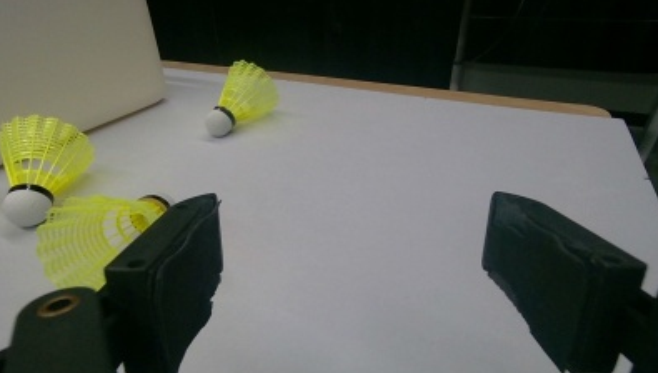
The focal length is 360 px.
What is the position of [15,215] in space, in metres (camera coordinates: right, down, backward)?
(-0.213, 0.020, -0.240)

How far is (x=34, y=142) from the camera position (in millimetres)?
265

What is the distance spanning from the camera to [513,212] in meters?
0.09

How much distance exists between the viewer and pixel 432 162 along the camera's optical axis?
312 millimetres

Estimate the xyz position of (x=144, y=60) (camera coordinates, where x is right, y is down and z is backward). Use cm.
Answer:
(-21.7, -14.8, -42.1)

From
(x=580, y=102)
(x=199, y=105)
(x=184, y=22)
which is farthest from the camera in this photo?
(x=184, y=22)

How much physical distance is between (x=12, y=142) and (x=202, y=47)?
187.1 cm

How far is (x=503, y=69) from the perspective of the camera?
155.8 cm

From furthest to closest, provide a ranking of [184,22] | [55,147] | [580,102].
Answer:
[184,22]
[580,102]
[55,147]

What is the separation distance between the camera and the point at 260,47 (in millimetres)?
1843

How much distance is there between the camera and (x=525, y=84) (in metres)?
1.55

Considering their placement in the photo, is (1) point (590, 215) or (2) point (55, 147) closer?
(1) point (590, 215)

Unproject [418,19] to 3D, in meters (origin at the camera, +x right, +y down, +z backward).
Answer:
(0.392, -0.731, -1.589)

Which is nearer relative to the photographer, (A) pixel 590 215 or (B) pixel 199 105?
(A) pixel 590 215

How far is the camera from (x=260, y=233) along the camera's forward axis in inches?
9.33

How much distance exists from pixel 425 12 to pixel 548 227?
1717mm

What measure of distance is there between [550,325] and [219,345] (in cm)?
14.2

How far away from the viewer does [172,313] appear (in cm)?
6.6

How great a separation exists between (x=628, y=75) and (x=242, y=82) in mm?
1656

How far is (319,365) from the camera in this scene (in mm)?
158

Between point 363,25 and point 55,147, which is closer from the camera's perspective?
point 55,147

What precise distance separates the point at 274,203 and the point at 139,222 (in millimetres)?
90

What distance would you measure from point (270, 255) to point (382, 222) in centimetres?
7.8
